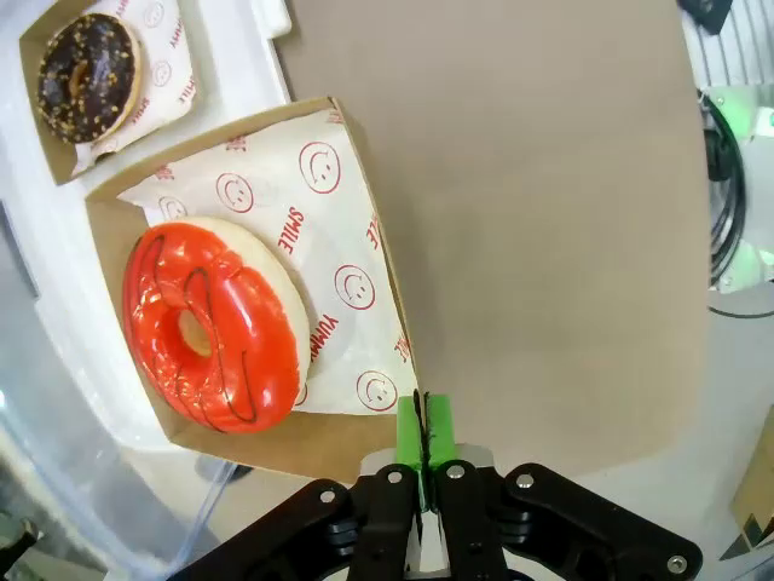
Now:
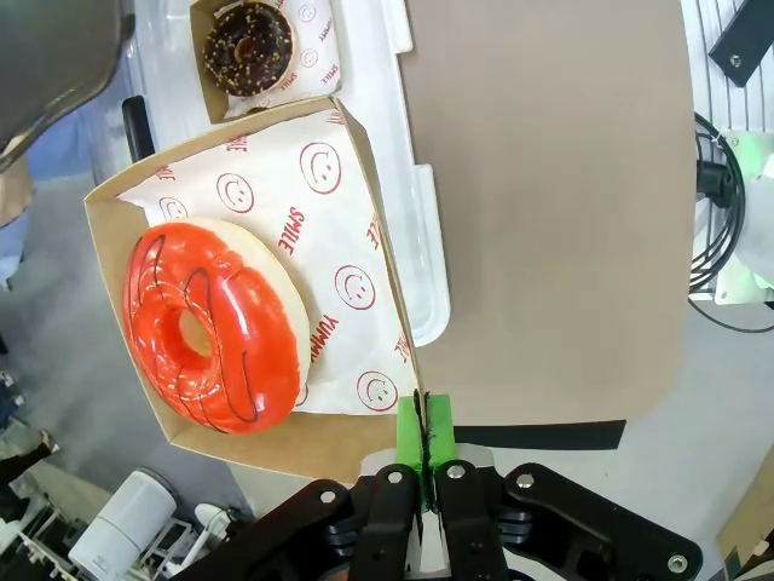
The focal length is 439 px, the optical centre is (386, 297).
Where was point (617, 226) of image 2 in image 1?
[614, 232]
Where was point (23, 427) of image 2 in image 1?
[6, 518]
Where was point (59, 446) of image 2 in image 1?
[44, 531]
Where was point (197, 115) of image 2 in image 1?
[49, 177]
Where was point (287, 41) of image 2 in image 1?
[125, 56]
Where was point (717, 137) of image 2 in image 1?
[702, 97]
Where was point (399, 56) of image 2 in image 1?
[276, 42]
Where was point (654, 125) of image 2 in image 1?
[645, 86]
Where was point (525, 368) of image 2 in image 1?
[515, 431]
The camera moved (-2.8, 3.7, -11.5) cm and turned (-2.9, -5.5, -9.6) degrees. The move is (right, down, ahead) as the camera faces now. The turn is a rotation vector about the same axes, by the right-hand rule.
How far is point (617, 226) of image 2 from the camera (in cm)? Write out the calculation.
Same point in image 1: (614, 232)
Lens distortion: too large to triangulate
Estimated depth ≈ 36.7 cm
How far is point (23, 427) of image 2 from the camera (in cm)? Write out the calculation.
Same point in image 1: (6, 518)
Lens distortion: too large to triangulate
Estimated depth ≈ 303.1 cm
